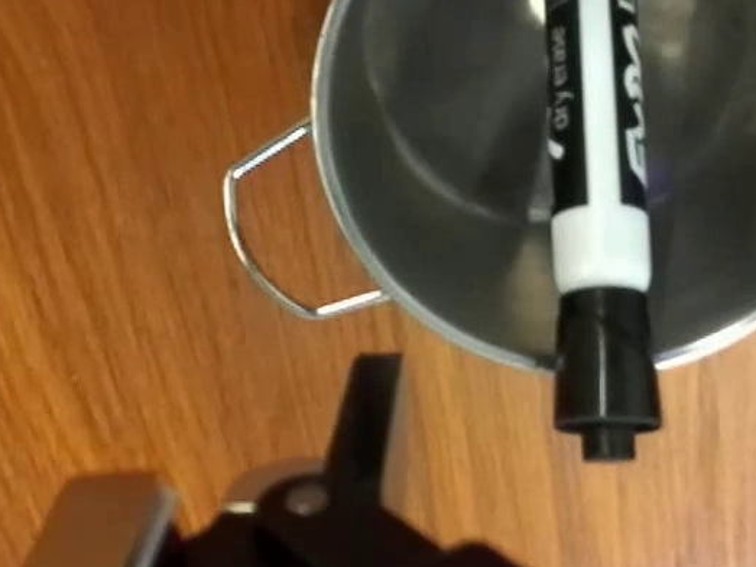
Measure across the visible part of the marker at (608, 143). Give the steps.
True size ≈ 1.7 cm
Endpoints: (547, 145), (643, 142)
Size in the image = √((643 - 547)² + (145 - 142)²) = 96 px
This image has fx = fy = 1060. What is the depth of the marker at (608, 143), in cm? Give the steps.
Depth = focal length × true size / size in the image = 1060 × 1.7 / 96 = 18.8 cm
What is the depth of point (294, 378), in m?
0.269
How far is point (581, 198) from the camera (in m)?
0.182
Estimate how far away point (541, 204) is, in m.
0.250
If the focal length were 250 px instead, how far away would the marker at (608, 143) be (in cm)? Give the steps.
Depth = focal length × true size / size in the image = 250 × 1.7 / 96 = 4.4 cm
